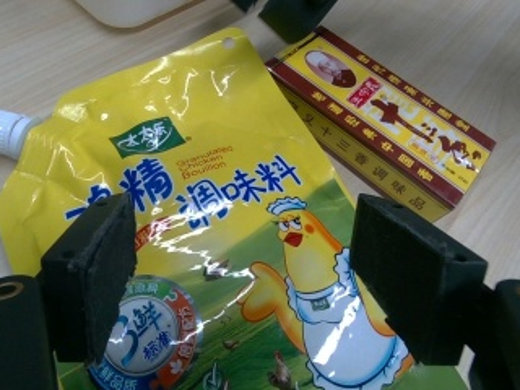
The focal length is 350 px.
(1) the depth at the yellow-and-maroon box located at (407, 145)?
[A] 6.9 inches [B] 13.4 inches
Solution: A
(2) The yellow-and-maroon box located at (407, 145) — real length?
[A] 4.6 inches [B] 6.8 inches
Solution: A
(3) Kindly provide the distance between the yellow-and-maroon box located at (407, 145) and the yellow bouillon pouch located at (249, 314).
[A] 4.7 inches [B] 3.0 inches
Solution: A
